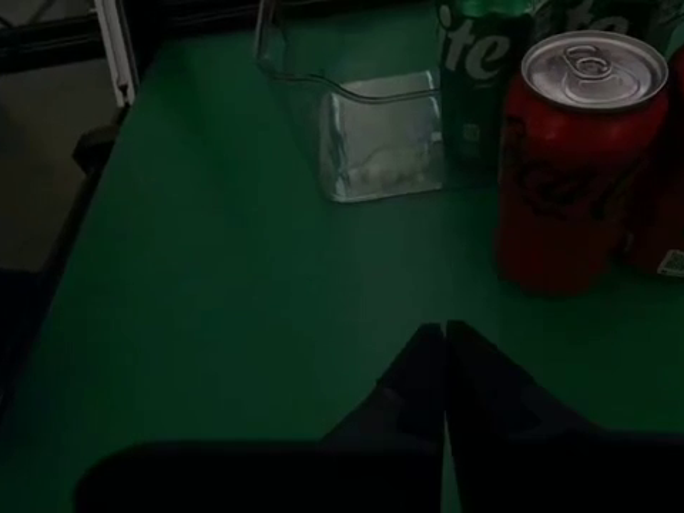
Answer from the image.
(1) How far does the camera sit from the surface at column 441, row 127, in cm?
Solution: About 33.6 centimeters.
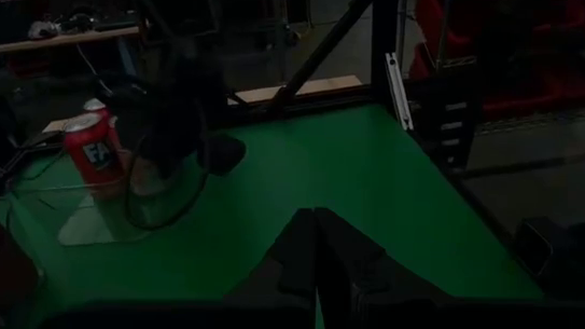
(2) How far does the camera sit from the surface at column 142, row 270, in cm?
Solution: About 41.8 centimeters.
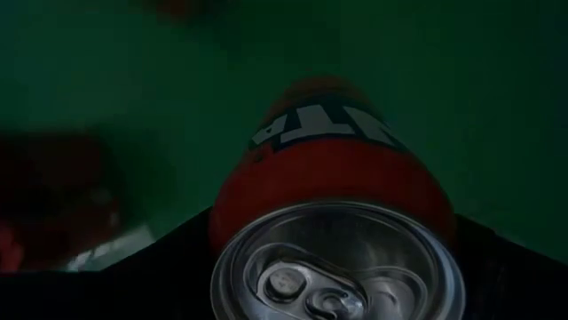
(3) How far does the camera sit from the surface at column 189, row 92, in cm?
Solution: About 29.9 centimeters.
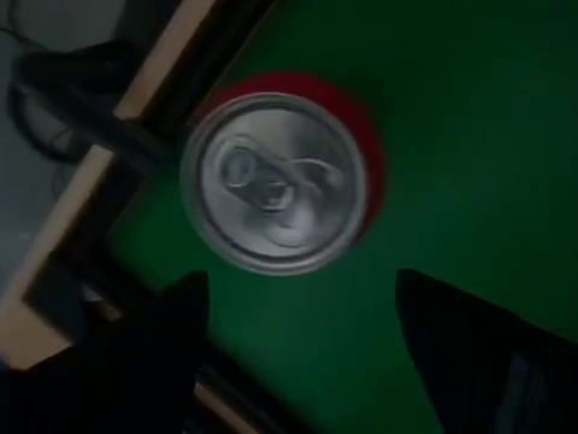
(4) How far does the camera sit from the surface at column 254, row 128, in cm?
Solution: About 10.5 centimeters.
